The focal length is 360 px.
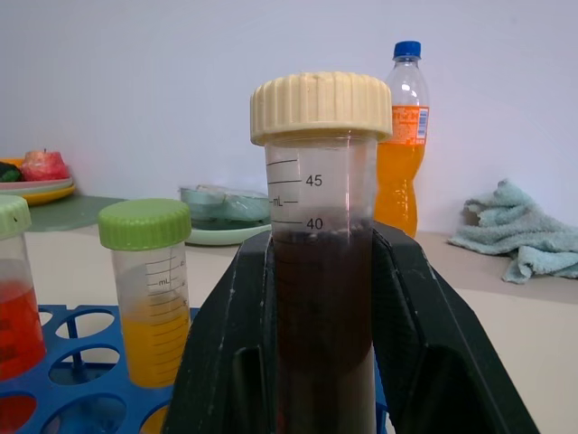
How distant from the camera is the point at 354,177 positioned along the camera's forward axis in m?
0.078

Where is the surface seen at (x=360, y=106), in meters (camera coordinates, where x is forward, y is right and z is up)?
(0.075, 0.016, 0.023)

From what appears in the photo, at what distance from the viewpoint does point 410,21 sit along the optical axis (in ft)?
1.527

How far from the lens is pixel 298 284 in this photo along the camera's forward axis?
8.2 cm

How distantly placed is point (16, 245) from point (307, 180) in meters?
0.135

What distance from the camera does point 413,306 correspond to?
0.062 metres

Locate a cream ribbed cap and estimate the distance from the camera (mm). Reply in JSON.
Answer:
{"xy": [321, 108], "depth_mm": 73}

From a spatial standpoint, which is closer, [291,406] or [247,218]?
[291,406]

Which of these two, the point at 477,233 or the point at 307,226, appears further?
the point at 477,233

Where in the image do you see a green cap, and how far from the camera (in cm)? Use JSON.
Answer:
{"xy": [144, 224], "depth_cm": 12.9}

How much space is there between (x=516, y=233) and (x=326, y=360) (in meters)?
0.438

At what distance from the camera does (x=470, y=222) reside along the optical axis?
494 millimetres

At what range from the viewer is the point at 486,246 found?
43.9 centimetres

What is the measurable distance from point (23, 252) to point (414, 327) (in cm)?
16.2

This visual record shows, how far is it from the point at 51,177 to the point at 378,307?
0.751m

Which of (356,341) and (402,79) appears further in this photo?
(402,79)

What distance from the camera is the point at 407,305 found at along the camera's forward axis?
0.064 metres

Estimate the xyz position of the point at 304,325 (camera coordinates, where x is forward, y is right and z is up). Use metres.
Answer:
(0.083, 0.005, -0.025)

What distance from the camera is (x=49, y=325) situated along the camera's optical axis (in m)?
0.187
